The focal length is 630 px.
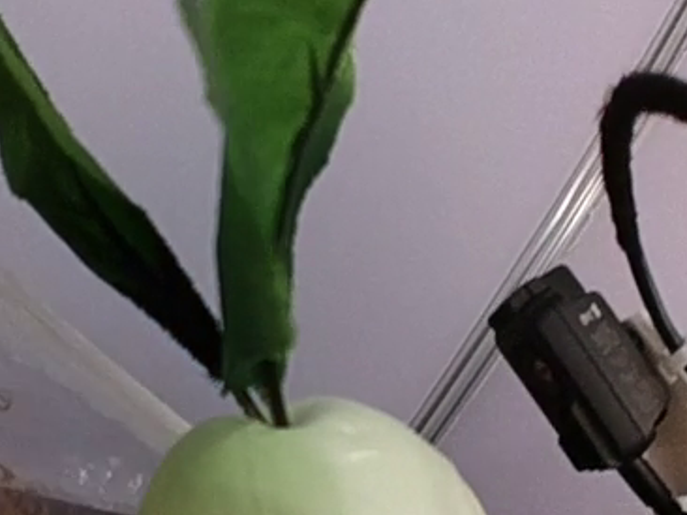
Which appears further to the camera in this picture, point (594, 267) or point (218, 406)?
point (594, 267)

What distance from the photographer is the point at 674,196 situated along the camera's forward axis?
2.147 ft

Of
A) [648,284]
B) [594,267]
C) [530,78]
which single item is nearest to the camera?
[648,284]

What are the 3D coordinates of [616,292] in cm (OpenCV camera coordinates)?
(30.5, 3.3, 66.1)

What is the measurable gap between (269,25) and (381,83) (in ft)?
1.679

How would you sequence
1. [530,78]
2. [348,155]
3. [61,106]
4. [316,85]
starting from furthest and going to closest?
[530,78], [348,155], [61,106], [316,85]

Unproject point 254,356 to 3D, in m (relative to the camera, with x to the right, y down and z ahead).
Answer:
(-0.011, 0.012, 0.074)

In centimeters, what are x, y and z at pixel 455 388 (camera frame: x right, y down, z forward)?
(13.3, 15.3, 72.9)

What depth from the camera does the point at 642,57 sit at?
731 millimetres

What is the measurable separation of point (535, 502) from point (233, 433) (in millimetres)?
615

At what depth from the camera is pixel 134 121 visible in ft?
1.499

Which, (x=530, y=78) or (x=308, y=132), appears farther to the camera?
(x=530, y=78)

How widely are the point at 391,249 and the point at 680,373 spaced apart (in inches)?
19.23

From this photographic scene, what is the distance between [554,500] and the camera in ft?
1.943

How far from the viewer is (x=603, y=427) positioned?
0.471 ft

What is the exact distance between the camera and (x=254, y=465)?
73 millimetres

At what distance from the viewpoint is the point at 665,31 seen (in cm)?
72.0

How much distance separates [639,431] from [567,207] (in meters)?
0.632

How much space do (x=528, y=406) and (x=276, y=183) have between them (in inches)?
25.84

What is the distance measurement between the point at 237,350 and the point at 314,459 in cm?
1.6

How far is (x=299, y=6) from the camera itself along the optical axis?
0.065 meters

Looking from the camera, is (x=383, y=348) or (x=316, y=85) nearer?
(x=316, y=85)

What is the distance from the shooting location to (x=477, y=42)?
594 mm
